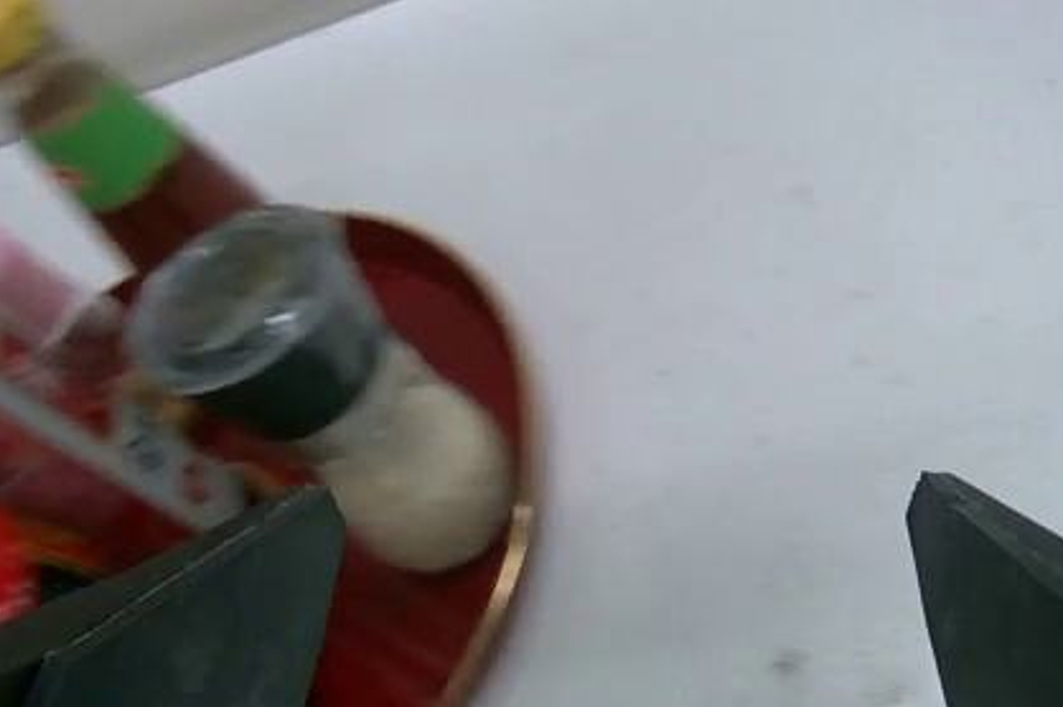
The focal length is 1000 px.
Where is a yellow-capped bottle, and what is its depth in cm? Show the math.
Location: (118, 153)
Edge pixels: (45, 159), (122, 82)
Span in the image = √((122 − 45)² + (159 − 82)²) = 109 px
Actual span ≈ 3.2 cm
Depth = focal length × actual span ÷ span in the image = 1000 × 3.2 ÷ 109 = 29.4 cm
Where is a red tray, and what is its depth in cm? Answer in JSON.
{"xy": [410, 642], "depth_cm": 34.1}
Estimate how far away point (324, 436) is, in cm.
28.4
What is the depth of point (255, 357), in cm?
25.2
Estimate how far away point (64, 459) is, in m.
0.29
